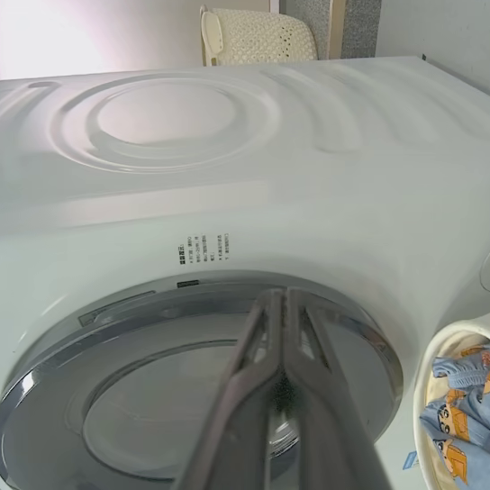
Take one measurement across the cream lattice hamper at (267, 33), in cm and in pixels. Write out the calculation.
Actual size ≈ 25.2 cm
Endpoints: (201, 36), (311, 32)
Size in pixels = √((311 - 201)² + (36 - 32)²) = 110 px
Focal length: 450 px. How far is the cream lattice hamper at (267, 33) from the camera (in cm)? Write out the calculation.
Depth = focal length × actual size / size in pixels = 450 × 25.2 / 110 = 103.1 cm
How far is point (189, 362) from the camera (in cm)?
46.1
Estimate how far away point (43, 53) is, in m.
1.120
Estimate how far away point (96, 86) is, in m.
0.587
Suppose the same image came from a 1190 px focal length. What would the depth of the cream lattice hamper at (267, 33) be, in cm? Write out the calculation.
Depth = focal length × actual size / size in pixels = 1190 × 25.2 / 110 = 272.6 cm
